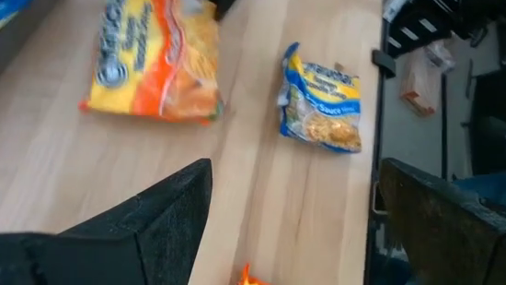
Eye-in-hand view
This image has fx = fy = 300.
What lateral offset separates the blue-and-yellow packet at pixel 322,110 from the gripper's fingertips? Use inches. right: 1.9
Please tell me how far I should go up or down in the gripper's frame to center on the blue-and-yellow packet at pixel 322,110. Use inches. down: 2.0
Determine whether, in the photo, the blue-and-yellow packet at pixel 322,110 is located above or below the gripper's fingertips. above
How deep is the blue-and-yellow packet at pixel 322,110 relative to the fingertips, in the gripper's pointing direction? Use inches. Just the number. 9.3
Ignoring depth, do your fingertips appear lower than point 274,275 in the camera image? no
